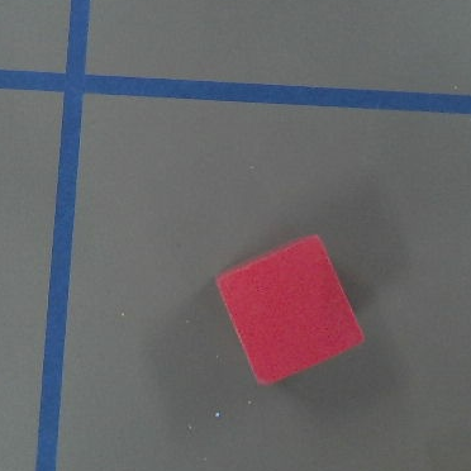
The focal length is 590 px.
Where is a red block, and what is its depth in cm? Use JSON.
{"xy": [288, 305], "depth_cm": 25.0}
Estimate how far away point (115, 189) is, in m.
0.305
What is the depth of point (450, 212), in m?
0.304
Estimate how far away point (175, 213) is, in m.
0.304
